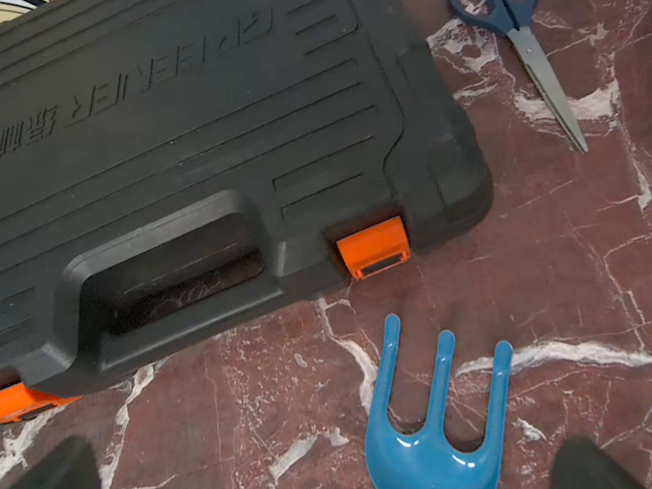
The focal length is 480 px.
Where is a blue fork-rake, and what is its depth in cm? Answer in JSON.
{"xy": [439, 483], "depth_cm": 25.2}
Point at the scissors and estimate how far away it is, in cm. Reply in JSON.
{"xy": [509, 10], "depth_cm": 34.9}
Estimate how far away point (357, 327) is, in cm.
30.0
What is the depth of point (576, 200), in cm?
29.8
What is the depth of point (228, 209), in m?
0.27
